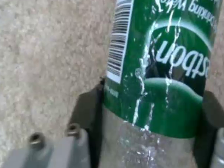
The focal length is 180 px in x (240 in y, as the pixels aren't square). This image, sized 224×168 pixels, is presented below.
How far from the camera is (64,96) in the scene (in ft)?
0.467

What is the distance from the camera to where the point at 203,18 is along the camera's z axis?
0.282 feet

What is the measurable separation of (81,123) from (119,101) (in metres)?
0.021

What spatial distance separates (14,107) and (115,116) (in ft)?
0.310

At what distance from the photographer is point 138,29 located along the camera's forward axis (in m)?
0.089

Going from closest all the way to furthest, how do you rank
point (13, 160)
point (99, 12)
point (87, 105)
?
point (13, 160), point (87, 105), point (99, 12)

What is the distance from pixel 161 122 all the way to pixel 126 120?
0.018 meters

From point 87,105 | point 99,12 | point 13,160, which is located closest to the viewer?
point 13,160

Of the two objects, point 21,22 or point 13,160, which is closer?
point 13,160

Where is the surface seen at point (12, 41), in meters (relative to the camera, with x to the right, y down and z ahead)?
(-0.079, -0.025, 0.151)

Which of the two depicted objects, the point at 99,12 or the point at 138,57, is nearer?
the point at 138,57

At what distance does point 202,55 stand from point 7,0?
15.1cm

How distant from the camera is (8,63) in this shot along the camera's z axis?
150 millimetres

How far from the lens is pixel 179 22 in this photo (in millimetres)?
83

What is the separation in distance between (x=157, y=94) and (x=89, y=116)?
0.036 metres

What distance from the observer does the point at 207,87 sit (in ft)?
0.423

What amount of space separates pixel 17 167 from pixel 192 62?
0.084 m

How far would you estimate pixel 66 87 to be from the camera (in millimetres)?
143

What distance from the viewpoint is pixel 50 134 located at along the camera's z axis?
14.2 cm

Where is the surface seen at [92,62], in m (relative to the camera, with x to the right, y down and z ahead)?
(-0.014, -0.012, 0.141)

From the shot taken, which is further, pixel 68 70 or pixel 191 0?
pixel 68 70

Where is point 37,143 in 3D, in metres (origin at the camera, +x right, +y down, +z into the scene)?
(-0.032, 0.020, 0.080)

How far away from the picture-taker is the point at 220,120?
8.7 centimetres
